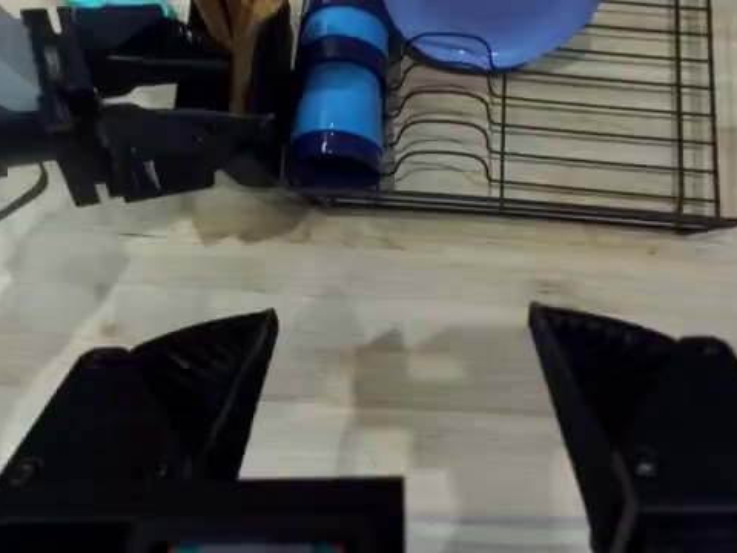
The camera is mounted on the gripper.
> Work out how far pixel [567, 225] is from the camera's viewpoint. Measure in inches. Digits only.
19.4
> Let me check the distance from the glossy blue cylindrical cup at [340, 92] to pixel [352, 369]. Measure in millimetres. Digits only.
225
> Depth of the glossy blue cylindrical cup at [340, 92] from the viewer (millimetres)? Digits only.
427
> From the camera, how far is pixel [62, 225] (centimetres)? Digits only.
51.0
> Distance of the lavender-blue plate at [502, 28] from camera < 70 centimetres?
yes
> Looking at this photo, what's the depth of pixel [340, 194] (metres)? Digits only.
0.457
